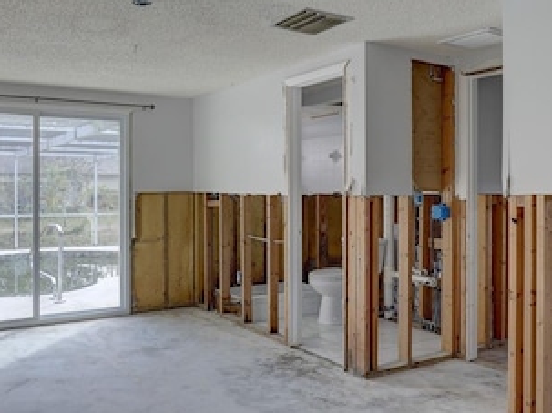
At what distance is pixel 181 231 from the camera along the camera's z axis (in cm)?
625

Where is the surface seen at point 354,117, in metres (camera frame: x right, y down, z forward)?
(0.55, -0.67, 4.15)

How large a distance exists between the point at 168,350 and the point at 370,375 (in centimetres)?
164

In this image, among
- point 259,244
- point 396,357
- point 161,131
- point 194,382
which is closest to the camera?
point 194,382

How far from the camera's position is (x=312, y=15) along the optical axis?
3331 millimetres

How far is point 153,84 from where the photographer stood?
529cm

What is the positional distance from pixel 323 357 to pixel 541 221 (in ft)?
7.09

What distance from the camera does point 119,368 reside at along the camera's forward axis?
13.3 ft

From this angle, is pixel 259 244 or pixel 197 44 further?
pixel 259 244

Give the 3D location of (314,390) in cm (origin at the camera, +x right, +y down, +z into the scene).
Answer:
(23, 123, 382)

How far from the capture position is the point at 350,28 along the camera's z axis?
11.9ft

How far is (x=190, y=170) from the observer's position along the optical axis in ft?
20.7

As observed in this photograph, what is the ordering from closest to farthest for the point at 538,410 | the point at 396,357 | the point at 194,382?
the point at 538,410, the point at 194,382, the point at 396,357

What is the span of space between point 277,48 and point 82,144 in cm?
268

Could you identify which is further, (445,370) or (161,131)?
(161,131)

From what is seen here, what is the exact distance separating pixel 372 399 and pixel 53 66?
3.52 meters

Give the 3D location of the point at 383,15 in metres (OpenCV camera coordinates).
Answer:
(0.63, -1.16, 3.39)

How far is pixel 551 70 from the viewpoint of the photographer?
9.59 ft

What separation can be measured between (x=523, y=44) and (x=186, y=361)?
3.14m

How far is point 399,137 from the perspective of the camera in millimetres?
4269

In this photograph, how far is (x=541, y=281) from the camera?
3.03 m

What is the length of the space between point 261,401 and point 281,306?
95.6 inches

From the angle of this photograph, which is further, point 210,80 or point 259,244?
point 259,244
